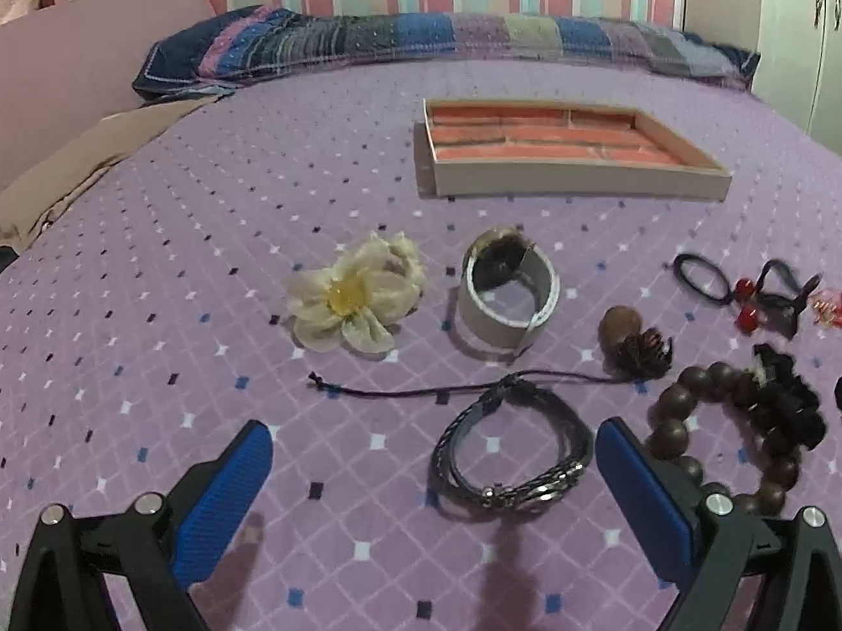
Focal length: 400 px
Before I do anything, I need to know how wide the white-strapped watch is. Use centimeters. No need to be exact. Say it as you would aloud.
six centimetres

